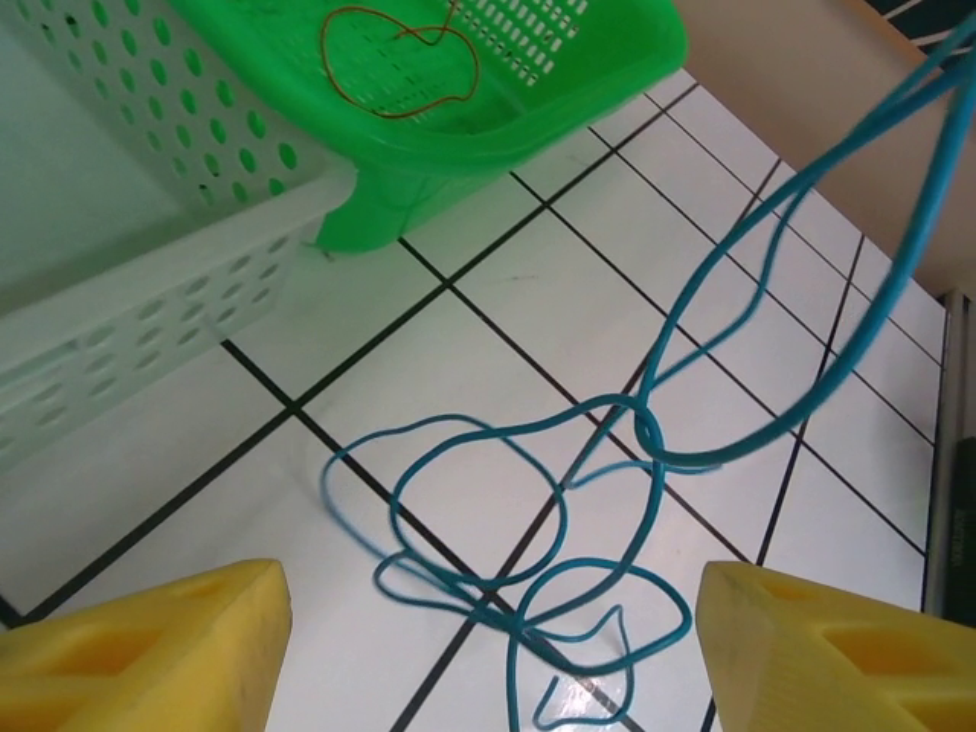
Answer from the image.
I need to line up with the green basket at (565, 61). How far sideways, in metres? Right by 0.044 m.
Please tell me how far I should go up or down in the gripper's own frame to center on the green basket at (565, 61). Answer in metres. Up by 0.078 m.
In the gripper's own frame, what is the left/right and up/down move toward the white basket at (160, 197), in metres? Left by 0.132 m, up by 0.028 m.
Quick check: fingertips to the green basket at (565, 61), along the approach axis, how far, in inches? 13.1 in.
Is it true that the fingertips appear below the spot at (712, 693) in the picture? No.
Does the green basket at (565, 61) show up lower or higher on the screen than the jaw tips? Higher.
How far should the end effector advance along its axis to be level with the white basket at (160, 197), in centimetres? 17.5 cm.
